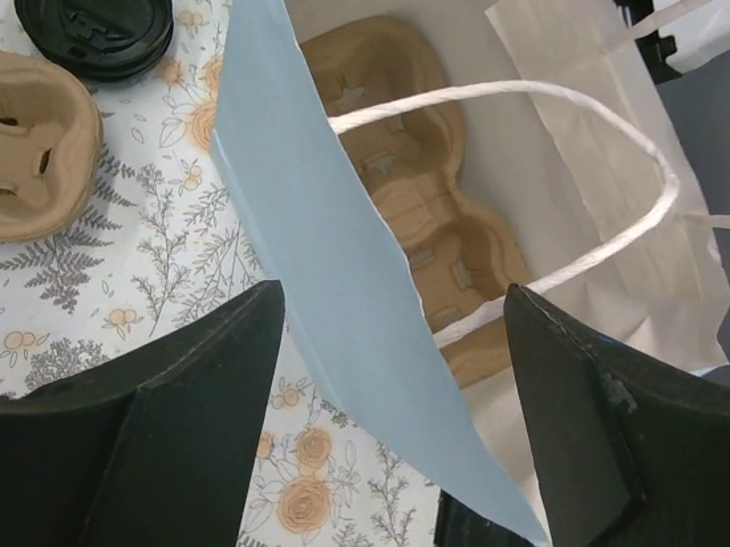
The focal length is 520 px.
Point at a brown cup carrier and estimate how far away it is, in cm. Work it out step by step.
Location: (41, 116)
Opposite edges: (43, 61), (43, 235)
Size in the image = 235 - 61 = 174 px
Physical size: about 10.1 cm
Distance from the camera = focal length * physical size / size in the image = 520 * 10.1 / 174 = 30.2 cm
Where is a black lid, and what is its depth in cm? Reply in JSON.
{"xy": [94, 5], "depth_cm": 35.0}
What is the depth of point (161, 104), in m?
0.381
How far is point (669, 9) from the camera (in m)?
0.367
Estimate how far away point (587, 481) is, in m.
0.084
